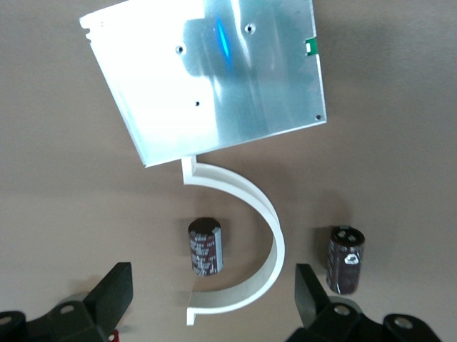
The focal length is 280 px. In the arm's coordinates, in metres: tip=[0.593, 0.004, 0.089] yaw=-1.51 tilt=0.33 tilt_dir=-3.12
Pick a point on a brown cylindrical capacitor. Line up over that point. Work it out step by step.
Brown cylindrical capacitor: pixel (205, 228)
Going straight down, the gripper lands at: (220, 198)
Error right in the image ~ -0.014 m
Error up in the image ~ -0.021 m
Image right, in the arm's axes = (cos(yaw), sin(yaw)) = (cos(-1.51), sin(-1.51)) = (0.061, -0.998)
Image up, in the arm's axes = (-sin(yaw), cos(yaw)) = (0.998, 0.061)
Move = error right * image right + error up * image up = -0.014 * (0.061, -0.998) + (-0.021) * (0.998, 0.061) = (-0.022, 0.013) m
New position = tip + move = (0.593, 0.004) + (-0.022, 0.013) = (0.571, 0.017) m
Length of the move = sqrt((-0.022)**2 + 0.013**2) = 0.026 m
Lined up before moving (within 0.02 m)? 0.026 >= 0.02, so no
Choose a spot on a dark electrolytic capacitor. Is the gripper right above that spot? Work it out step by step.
Dark electrolytic capacitor: pixel (346, 239)
Going straight down, the gripper lands at: (220, 198)
Error right in the image ~ 0.114 m
Error up in the image ~ -0.034 m
Image right, in the arm's axes = (cos(yaw), sin(yaw)) = (cos(-1.51), sin(-1.51)) = (0.061, -0.998)
Image up, in the arm's axes = (-sin(yaw), cos(yaw)) = (0.998, 0.061)
Move = error right * image right + error up * image up = 0.114 * (0.061, -0.998) + (-0.034) * (0.998, 0.061) = (-0.027, -0.116) m
New position = tip + move = (0.593, 0.004) + (-0.027, -0.116) = (0.566, -0.112) m
Length of the move = sqrt((-0.027)**2 + (-0.116)**2) = 0.119 m
Lined up (within 0.02 m)? 0.119 >= 0.02, so no
